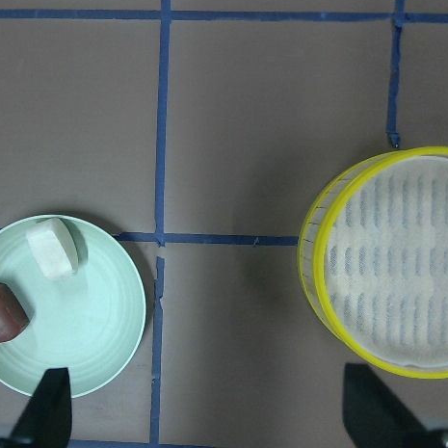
Given a maximum jaw aperture of 0.03 metres, is the white bun narrow enough to be grasped between the jaws? (Y/N) -> N
For the white bun to end up horizontally centred in the image, which way sideways does it need to move? -> right
